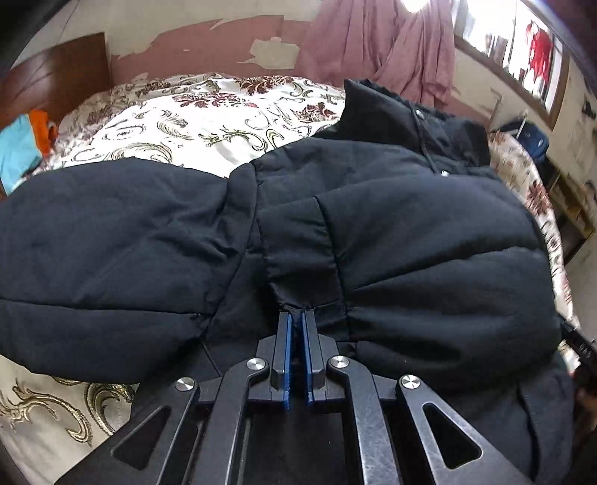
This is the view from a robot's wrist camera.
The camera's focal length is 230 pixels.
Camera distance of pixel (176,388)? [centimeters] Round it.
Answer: approximately 6cm
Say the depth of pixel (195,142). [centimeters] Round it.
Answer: approximately 26cm
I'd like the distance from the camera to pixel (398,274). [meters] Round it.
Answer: approximately 0.12m
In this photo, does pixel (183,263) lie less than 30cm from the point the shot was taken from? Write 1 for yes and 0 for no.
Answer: 1
